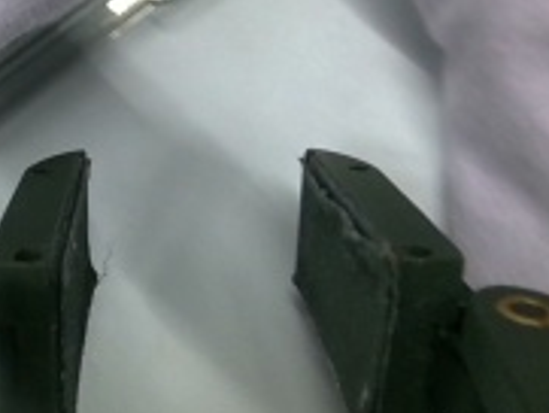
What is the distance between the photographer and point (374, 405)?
75 mm

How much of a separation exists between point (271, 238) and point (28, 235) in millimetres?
54

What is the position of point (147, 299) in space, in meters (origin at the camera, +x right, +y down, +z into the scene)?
(-0.023, 0.016, 0.116)

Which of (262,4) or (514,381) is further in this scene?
(262,4)

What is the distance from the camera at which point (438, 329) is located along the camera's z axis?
0.236 feet

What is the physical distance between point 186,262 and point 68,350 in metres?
0.046

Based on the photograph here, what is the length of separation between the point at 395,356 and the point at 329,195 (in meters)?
0.022

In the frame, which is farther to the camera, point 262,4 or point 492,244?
point 262,4

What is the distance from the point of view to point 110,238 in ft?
0.392

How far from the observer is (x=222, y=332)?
11.4cm

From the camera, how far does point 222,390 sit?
4.37 inches

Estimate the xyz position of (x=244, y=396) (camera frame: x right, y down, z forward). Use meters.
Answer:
(-0.005, 0.031, 0.110)

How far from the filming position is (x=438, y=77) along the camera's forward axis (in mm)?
126

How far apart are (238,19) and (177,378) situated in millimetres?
70

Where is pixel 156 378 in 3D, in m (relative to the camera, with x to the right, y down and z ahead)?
(-0.020, 0.029, 0.112)

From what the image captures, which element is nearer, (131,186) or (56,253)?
(56,253)

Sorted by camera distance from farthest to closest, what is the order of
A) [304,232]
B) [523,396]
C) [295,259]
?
[295,259], [304,232], [523,396]

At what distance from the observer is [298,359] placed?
0.367 feet

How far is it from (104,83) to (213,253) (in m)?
0.042

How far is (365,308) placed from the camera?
76 millimetres

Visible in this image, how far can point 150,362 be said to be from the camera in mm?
113

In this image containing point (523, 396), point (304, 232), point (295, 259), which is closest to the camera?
point (523, 396)
